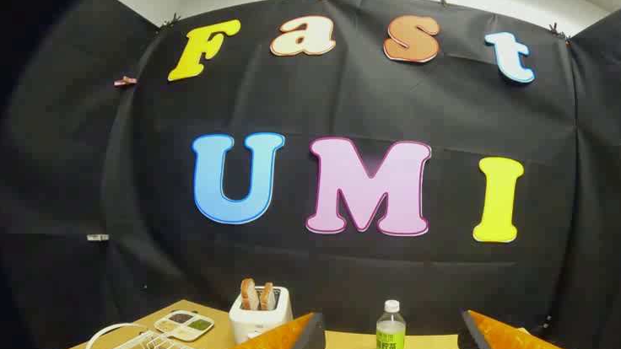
The spot at (426, 39) or the spot at (430, 244): which one is farther away from the camera?
1) the spot at (426, 39)
2) the spot at (430, 244)
1
The spot at (591, 234) or the spot at (549, 77): which one is farther away from the camera?
1) the spot at (549, 77)
2) the spot at (591, 234)
1
The spot at (359, 5) or the spot at (395, 156): which one is farther away from the camera?
1) the spot at (359, 5)
2) the spot at (395, 156)
1
Tell me how far it is between the spot at (426, 39) and the spot at (395, 156).
1) 0.12 m
2) 0.25 m
3) 0.53 m
4) 0.05 m
3
Give me the depth of the spot at (607, 140).
1) 0.51 m
2) 0.99 m
1
Estimate, in the real 3D scene, the distance from the spot at (359, 5) to the spot at (607, 140).
1) 1.52 m
2) 1.07 m
2
Find the distance between the spot at (430, 244) and the spot at (591, 234).
1) 0.58 m
2) 0.28 m
1
